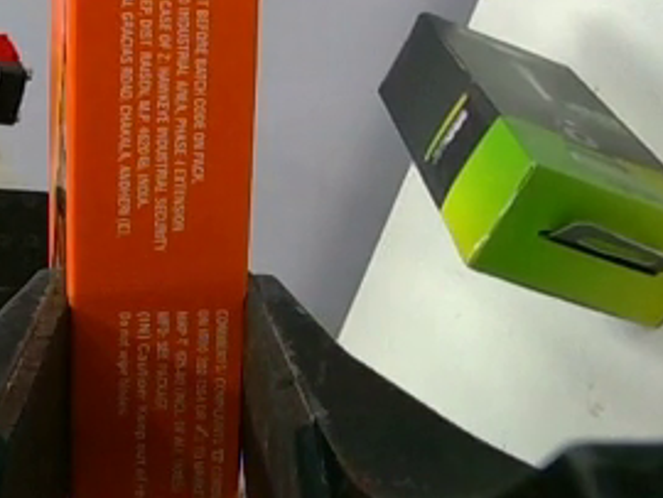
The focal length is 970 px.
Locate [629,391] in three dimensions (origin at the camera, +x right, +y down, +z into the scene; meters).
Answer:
(0.130, 0.062, 0.467)

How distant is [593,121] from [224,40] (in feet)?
1.349

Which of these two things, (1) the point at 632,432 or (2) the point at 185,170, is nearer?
(2) the point at 185,170

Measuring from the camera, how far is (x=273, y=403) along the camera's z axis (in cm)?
9.3

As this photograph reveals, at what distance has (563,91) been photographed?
0.524 m

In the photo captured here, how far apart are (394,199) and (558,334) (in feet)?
0.935

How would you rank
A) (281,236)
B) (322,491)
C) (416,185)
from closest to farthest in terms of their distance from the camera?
(322,491)
(416,185)
(281,236)

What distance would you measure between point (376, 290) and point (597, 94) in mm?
234

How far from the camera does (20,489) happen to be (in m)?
0.086

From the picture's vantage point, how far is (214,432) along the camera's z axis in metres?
0.131

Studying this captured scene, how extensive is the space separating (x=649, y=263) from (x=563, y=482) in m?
0.417

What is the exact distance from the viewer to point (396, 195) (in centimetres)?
78.7

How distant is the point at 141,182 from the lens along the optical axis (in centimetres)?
11.9

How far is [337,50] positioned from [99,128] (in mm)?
636

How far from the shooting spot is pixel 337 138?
0.758 meters

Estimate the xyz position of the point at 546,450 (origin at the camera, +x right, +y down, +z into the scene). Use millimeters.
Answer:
(102, 97, 505)

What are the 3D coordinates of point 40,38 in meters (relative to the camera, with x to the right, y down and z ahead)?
(-0.208, -0.151, 0.666)

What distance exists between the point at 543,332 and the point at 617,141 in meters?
0.108

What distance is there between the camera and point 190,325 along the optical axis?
0.413 feet

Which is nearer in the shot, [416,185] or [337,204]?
[416,185]

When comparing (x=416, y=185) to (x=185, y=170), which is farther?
(x=416, y=185)

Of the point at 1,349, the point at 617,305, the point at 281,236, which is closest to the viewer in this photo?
the point at 1,349

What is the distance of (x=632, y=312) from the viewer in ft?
1.487
